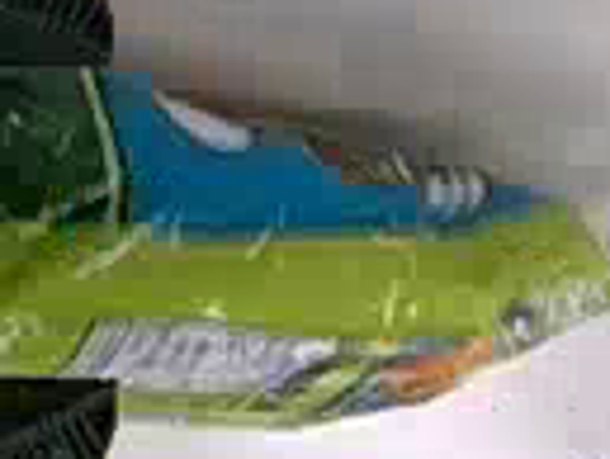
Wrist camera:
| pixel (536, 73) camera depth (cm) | 28 |
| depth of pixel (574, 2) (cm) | 25 |
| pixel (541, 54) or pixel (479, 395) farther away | pixel (479, 395) |
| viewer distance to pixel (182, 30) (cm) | 26 |
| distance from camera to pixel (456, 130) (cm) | 30 |
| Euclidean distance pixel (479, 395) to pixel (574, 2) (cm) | 24 |
